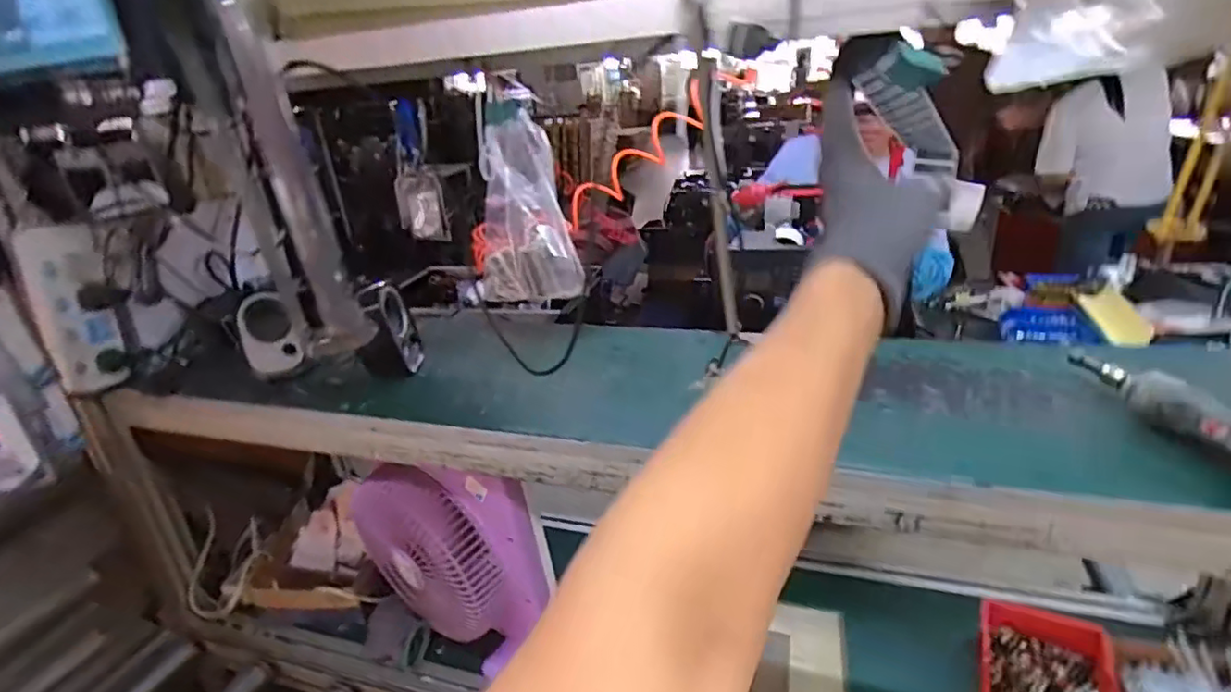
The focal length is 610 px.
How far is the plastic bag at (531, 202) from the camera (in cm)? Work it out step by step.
Endpoints: (511, 100), (515, 302)
Real size: about 29.3 cm
Size in pixels = sqrt((515 - 511)^2 + (302 - 100)^2) = 202 px
Distance = focal length * real size / size in pixels = 610 * 29.3 / 202 = 88.5 cm
